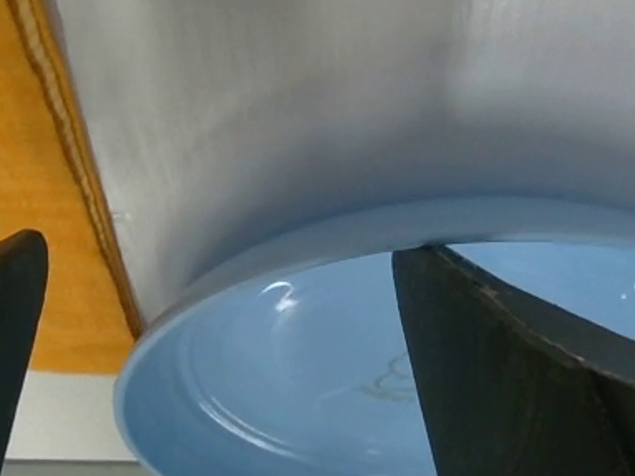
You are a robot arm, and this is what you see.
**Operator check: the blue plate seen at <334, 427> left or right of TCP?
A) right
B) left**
A

